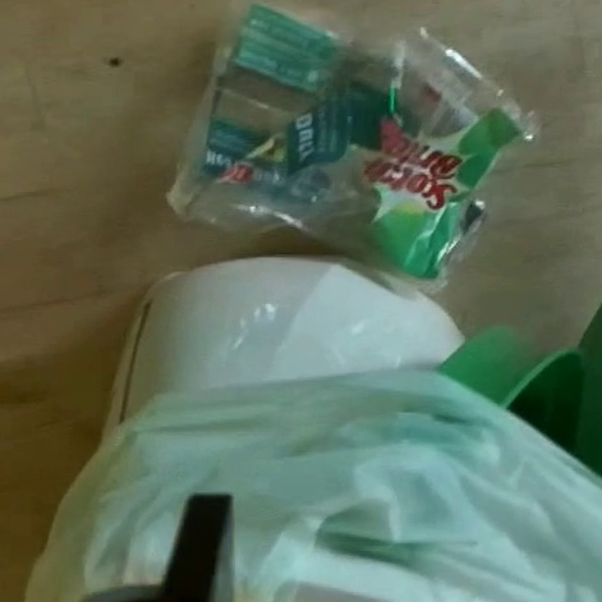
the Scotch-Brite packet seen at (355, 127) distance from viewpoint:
34 centimetres
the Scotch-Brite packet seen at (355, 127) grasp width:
8 centimetres
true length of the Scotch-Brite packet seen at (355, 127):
11 centimetres
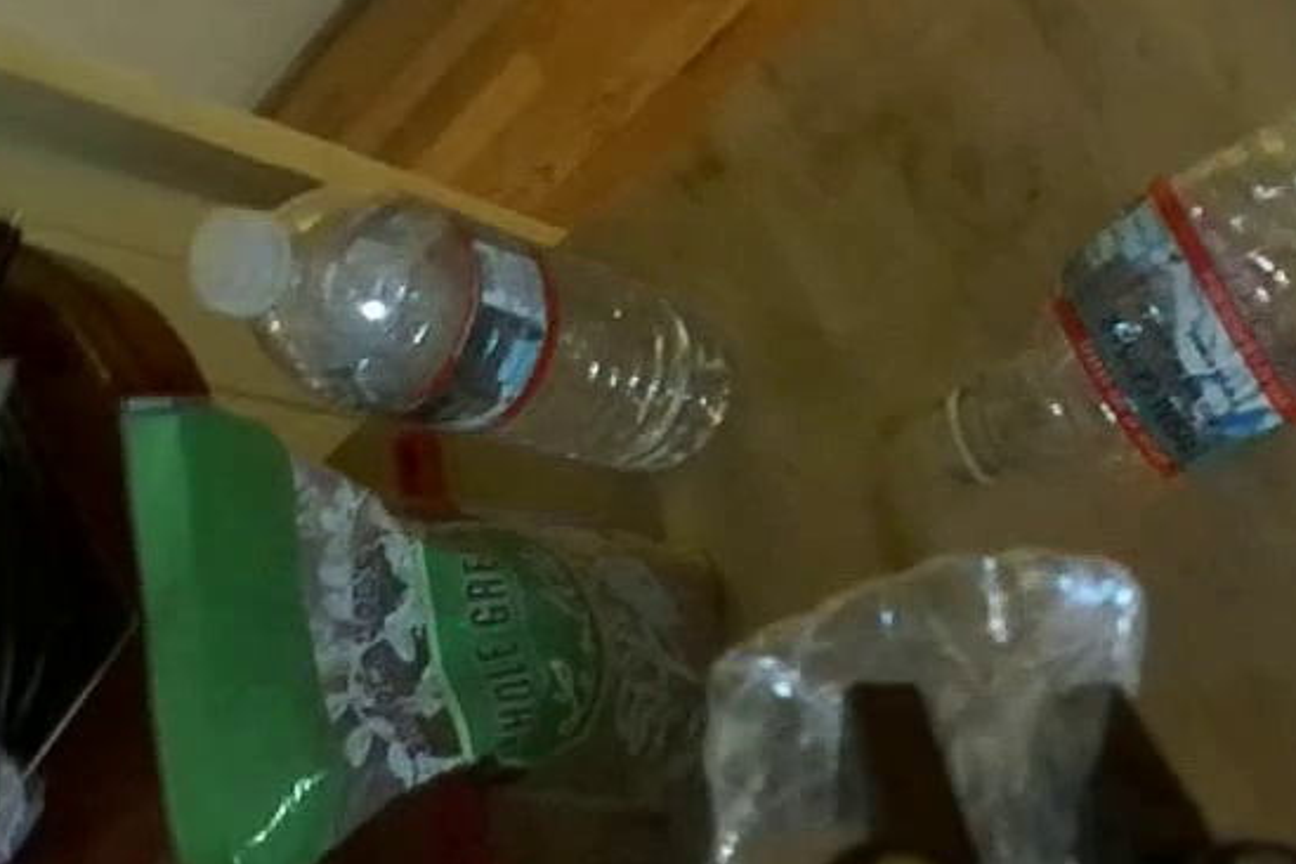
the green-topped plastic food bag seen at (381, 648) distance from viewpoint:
46 centimetres
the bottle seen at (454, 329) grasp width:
6 centimetres
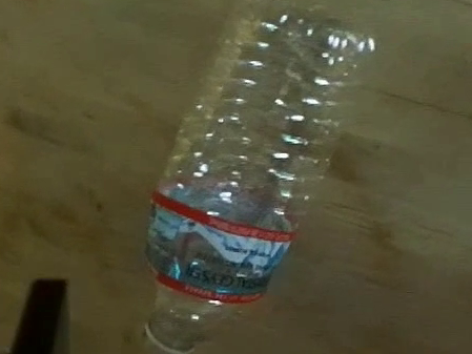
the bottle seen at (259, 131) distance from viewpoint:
35 centimetres
